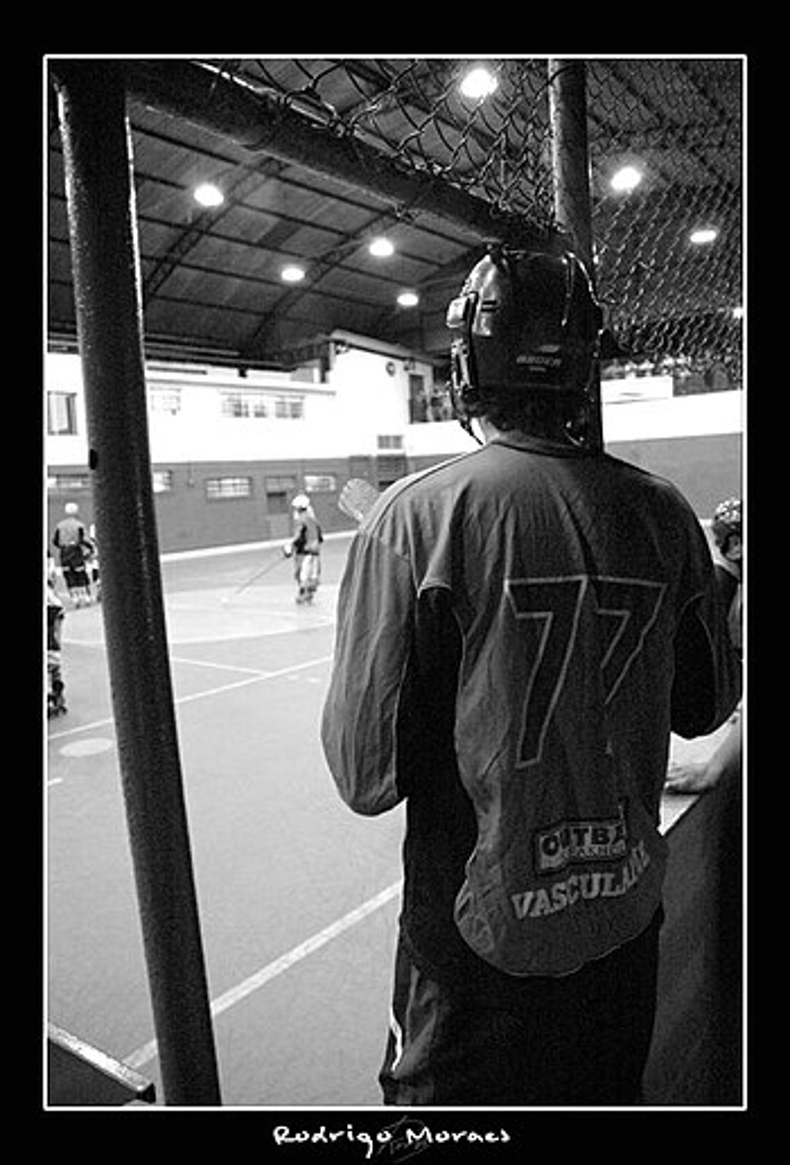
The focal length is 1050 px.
**What's the actual width across the player in dark jersey at <527, 712>? Give it in m.**
0.55 m

**What's the actual width across the metal pole at <136, 567>? Give it in m.**
0.06 m

**What's the actual width across the black helmet at <522, 328>? Give it in m.**
0.23 m

**How far away from the viewer does the metal pole at <136, 567> sit? Give it in m.**
1.37 m

**please estimate depth for the black helmet at <522, 328>
Give it in m.**
1.46 m

**please estimate depth for the player in dark jersey at <527, 712>
Give it in m.**
1.38 m

